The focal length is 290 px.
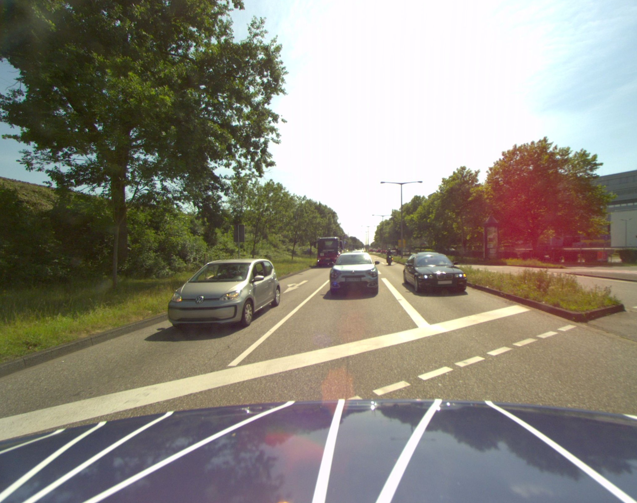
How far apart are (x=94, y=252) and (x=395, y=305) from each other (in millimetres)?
16125

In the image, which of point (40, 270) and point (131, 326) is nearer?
point (131, 326)

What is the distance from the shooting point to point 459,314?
6.88 m

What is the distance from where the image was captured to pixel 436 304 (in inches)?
327

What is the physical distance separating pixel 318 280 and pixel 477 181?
101ft

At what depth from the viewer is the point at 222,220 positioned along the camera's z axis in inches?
565

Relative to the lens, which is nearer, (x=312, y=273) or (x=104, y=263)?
(x=104, y=263)

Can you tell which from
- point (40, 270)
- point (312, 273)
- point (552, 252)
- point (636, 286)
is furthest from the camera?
point (552, 252)

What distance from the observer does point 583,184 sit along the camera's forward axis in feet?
99.1

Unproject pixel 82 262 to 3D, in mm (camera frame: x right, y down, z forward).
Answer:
(-11963, 603, 15728)

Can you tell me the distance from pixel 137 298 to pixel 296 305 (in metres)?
5.18

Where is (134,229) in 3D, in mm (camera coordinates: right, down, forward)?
(-11490, -1357, 19160)

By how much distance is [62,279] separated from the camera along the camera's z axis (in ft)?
38.6

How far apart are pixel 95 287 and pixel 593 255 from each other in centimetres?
4164

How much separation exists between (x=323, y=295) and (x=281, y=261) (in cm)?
2340

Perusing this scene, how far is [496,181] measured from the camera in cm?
3696

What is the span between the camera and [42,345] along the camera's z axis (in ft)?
17.7

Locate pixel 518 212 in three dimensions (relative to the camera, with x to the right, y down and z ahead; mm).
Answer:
(24833, -4842, 33431)

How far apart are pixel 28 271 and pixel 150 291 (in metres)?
3.52

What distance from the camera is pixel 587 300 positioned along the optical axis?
253 inches

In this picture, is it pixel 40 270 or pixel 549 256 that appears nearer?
pixel 40 270

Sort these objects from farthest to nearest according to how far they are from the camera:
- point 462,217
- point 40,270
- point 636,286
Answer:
point 462,217 > point 636,286 > point 40,270

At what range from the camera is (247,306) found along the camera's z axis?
21.4ft
